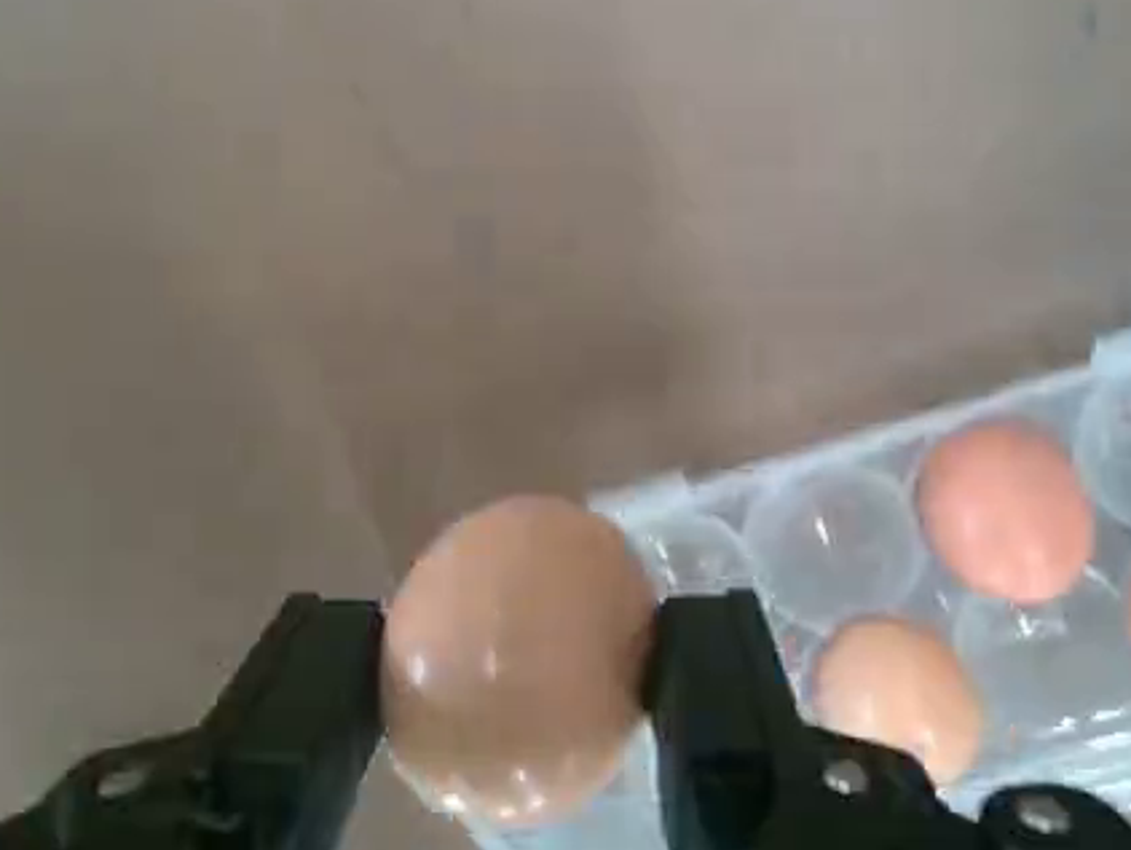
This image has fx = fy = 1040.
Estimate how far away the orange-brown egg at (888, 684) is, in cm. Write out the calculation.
Actual size: about 4.8 cm
Edges: (820, 651), (982, 730)
Size in the image = sqrt((982 - 820)^2 + (730 - 651)^2) = 180 px
Depth = focal length * actual size / size in the image = 1040 * 4.8 / 180 = 27.7 cm
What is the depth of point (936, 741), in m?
0.278
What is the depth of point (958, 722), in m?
0.282
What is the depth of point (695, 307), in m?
0.312
